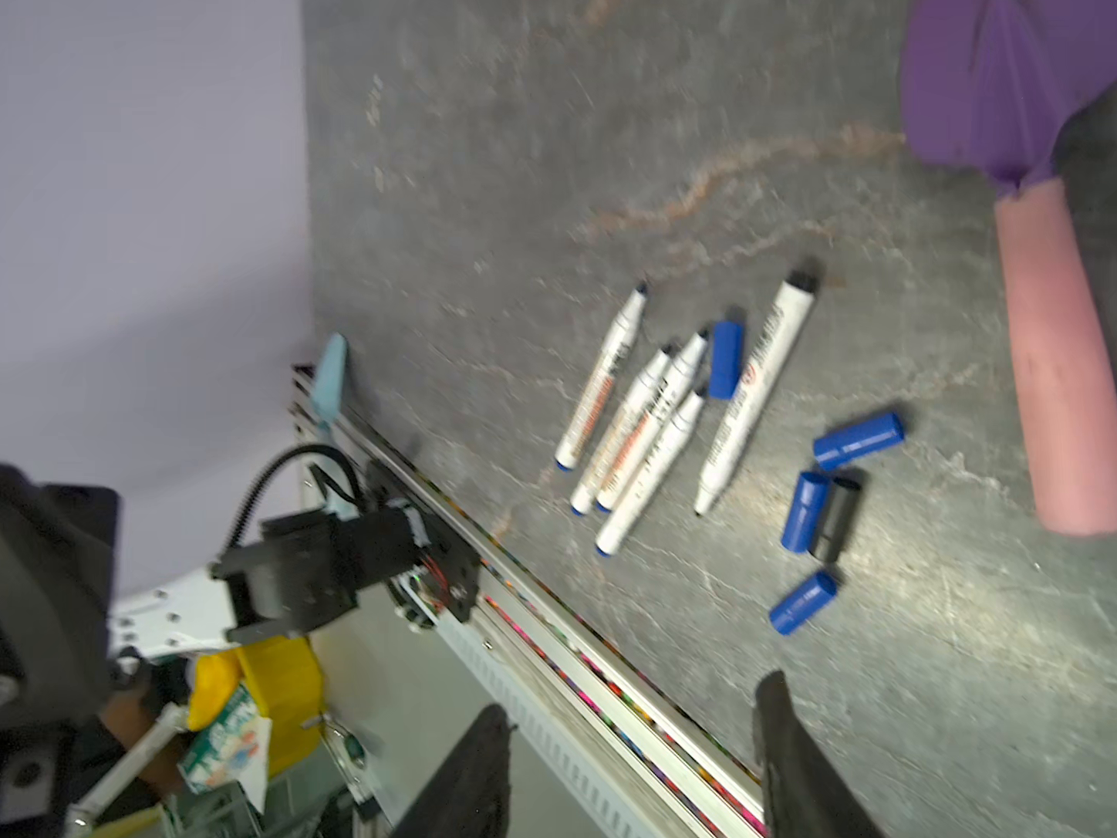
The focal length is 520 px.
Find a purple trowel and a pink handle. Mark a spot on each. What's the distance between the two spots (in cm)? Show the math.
Purple trowel: at (1014, 60), depth ≈ 15.0 cm
Pink handle: at (1081, 468), depth ≈ 15.7 cm
Difference in the image plane ≈ 11.4 cm
Depth difference = 15.7 - 15.0 = 0.7 cm
Straight-line distance = √(difference in the image plane² + depth difference²) = √(11.4² + 0.7²) = 11.4 cm
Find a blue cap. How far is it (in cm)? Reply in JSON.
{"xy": [726, 330], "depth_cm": 24.5}
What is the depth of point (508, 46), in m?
0.32
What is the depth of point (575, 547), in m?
0.36
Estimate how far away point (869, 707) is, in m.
0.24
